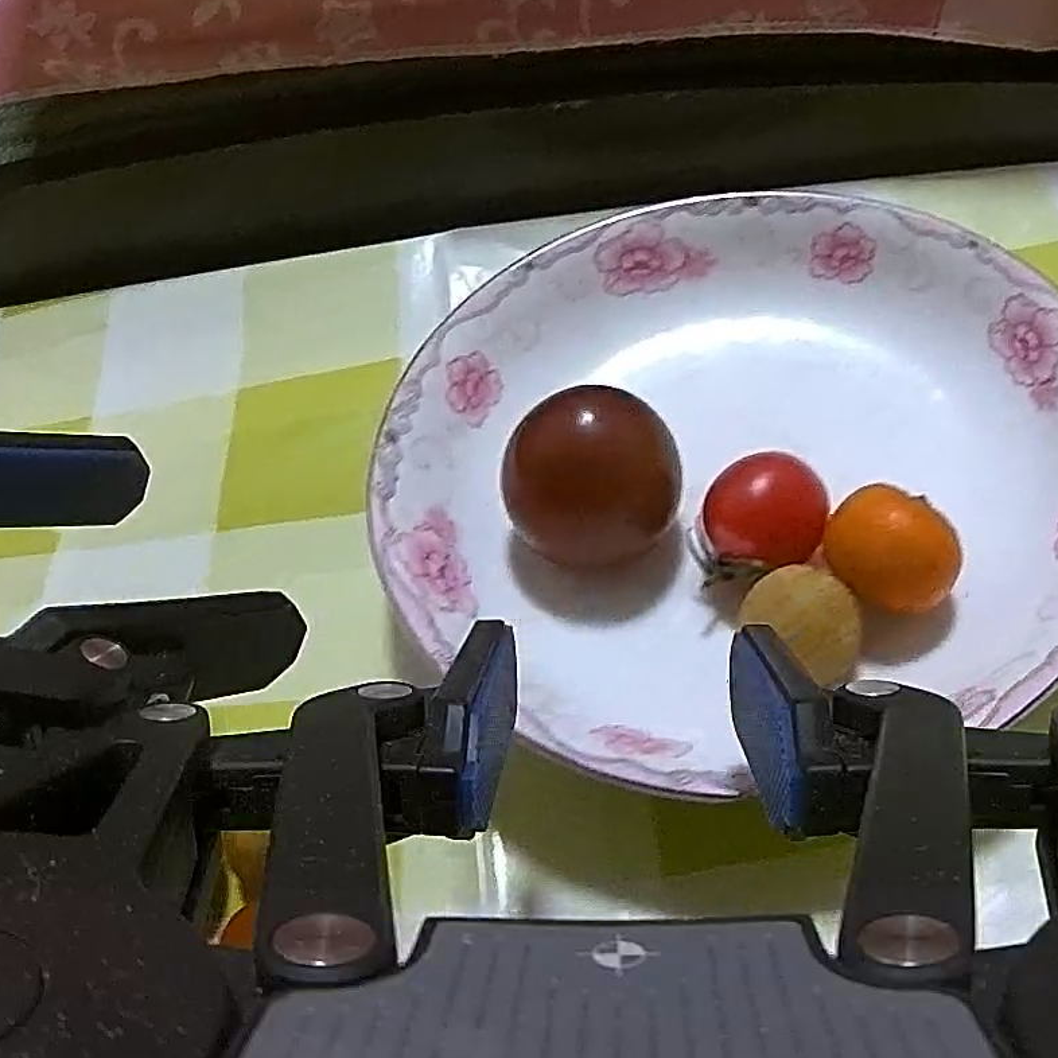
Operator: If the arm on the image's left takes whichever of the two is further left, which does it take, the orange fruit located at 891,548 or the dark red plum?
Robot: the dark red plum
Operator: Which vertical line of a 3x3 composition grid lies farther from the red tomato located at 763,510: left or right?
Robot: left
Operator: The arm must reach the dark red plum, starting from the orange fruit located at 891,548; which direction across the image is that, left or right?
Robot: left
